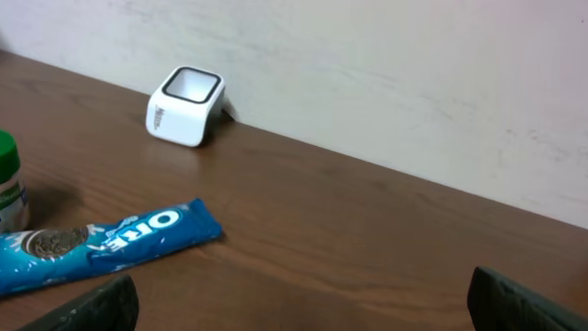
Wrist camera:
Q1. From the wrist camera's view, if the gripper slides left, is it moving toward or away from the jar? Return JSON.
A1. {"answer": "toward"}

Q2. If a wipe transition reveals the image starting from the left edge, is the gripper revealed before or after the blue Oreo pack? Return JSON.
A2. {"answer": "after"}

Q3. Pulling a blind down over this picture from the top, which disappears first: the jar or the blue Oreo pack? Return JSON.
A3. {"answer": "the jar"}

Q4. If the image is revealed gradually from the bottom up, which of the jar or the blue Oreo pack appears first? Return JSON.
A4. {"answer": "the blue Oreo pack"}

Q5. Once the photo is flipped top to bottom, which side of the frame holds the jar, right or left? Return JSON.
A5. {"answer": "left"}

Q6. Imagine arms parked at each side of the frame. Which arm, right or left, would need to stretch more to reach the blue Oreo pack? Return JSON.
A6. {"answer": "right"}

